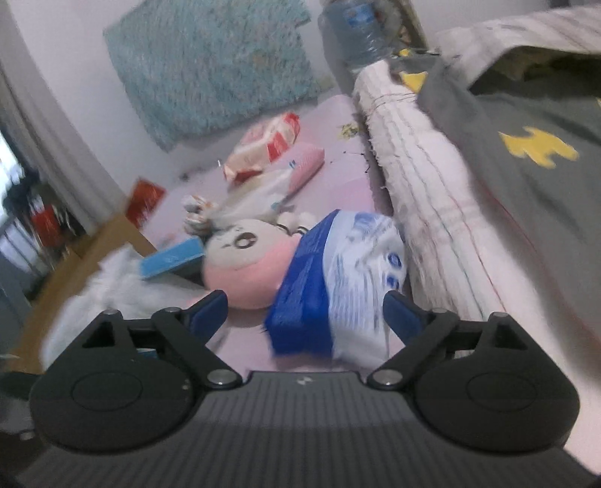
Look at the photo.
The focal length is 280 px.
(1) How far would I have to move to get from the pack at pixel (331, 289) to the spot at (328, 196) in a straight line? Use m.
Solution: 0.200 m.
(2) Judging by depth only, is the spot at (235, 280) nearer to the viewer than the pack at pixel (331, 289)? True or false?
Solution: False.
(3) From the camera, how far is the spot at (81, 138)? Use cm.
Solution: 117.3 cm.
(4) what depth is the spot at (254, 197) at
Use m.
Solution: 0.302 m.
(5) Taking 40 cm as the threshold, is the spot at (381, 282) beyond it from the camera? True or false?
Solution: False.
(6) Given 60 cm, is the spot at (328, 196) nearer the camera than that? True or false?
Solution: True.
